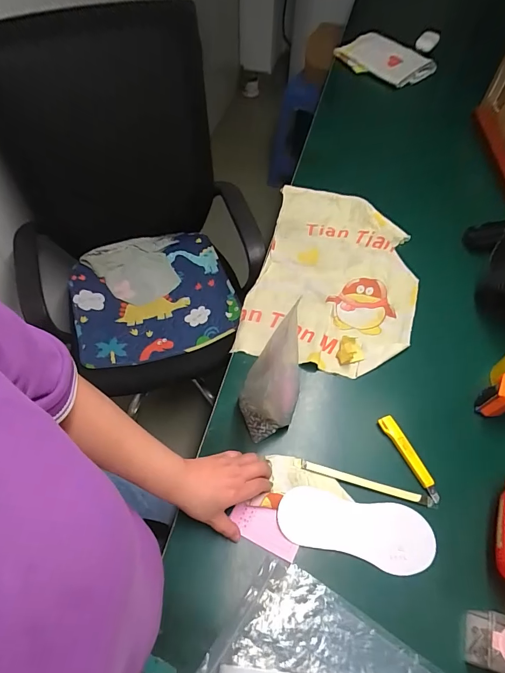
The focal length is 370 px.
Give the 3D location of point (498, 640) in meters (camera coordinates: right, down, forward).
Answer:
(0.262, 0.324, 0.350)

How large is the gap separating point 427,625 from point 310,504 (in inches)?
7.60

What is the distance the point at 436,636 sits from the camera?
39.0 cm

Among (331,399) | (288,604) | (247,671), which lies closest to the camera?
(247,671)

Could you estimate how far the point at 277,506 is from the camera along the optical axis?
1.530 feet

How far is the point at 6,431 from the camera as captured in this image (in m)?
0.19

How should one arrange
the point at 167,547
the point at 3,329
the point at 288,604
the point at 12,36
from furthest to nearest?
the point at 12,36 → the point at 167,547 → the point at 288,604 → the point at 3,329

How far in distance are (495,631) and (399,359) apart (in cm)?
40.7

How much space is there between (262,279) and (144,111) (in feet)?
2.06

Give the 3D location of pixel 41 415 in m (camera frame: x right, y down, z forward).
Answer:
(-0.125, 0.048, 0.210)

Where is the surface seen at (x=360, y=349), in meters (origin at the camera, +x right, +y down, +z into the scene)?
(0.185, 0.029, 0.646)

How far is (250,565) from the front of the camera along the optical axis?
42.2 cm

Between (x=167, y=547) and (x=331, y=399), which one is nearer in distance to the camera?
(x=167, y=547)

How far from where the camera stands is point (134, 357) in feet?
3.24

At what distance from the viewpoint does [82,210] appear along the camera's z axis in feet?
3.80

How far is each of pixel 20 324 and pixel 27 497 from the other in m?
0.14

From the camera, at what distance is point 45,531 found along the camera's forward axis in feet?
0.57

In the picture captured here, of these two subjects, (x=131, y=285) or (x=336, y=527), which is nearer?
(x=336, y=527)

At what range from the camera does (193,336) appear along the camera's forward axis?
1044 mm

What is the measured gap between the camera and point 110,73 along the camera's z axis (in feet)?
3.41

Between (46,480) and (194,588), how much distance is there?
32.9 cm

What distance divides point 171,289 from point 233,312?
9.12 inches
